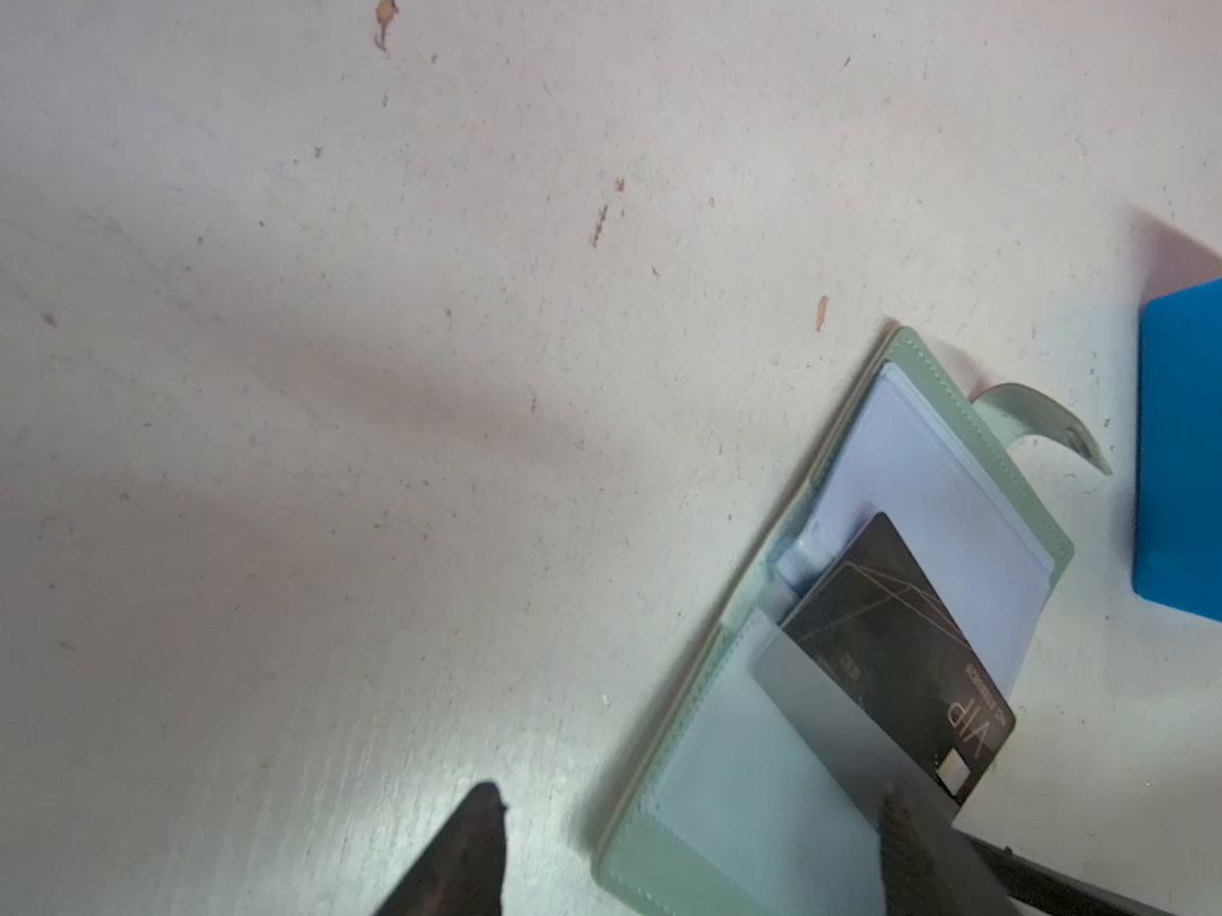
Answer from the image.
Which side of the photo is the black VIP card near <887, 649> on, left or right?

Right

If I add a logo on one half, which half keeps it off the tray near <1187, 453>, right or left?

Left

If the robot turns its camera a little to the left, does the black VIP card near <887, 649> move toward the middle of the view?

No

